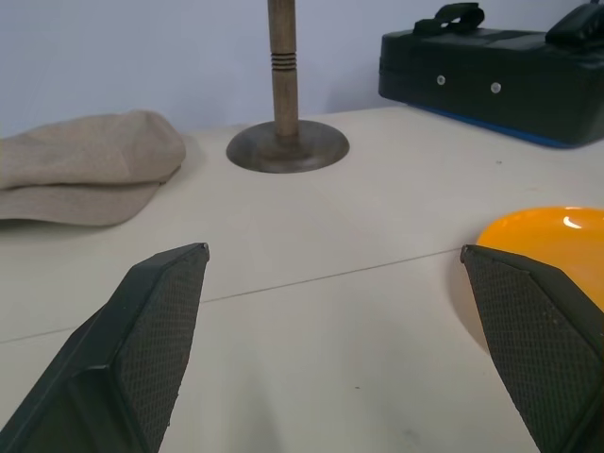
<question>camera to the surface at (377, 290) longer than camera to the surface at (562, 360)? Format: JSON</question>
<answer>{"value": true}</answer>
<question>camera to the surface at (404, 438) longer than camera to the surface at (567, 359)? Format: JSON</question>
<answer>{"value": true}</answer>
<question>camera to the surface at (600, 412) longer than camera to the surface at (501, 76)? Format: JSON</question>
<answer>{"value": false}</answer>
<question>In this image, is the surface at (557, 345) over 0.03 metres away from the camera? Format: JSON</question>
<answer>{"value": true}</answer>
